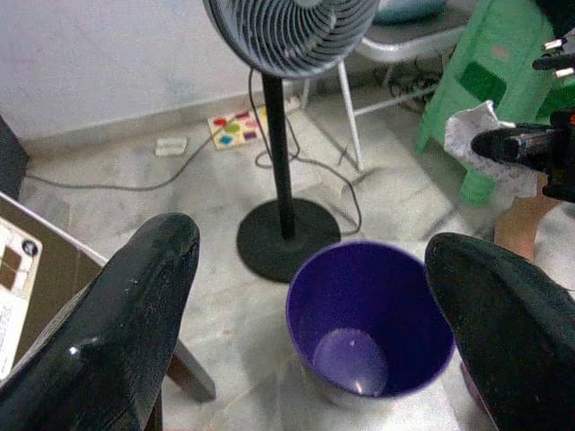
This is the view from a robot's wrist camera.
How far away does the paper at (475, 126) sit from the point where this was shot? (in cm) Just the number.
29.5
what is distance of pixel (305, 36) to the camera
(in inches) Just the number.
20.4
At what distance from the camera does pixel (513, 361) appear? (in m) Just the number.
0.067
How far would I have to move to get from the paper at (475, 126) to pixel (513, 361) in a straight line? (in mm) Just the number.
272
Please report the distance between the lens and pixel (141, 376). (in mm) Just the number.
67
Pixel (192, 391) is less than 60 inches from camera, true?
yes
